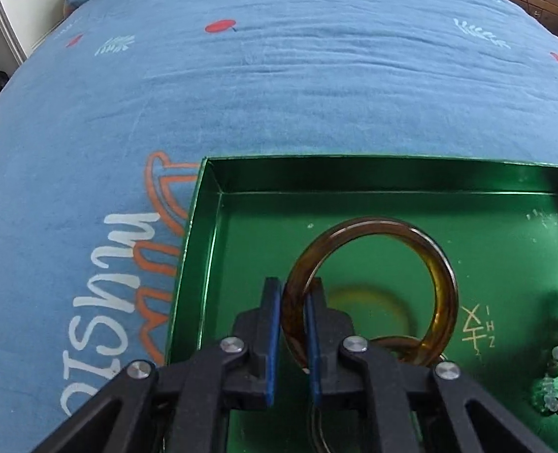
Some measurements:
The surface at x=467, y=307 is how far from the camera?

I'd say 5.5 inches.

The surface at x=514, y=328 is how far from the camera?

I'd say 5.1 inches.

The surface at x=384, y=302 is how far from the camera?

I'd say 5.9 inches.

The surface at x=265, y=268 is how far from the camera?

I'd say 6.5 inches.

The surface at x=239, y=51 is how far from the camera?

I'd say 11.4 inches.

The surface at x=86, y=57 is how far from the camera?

I'd say 14.3 inches.

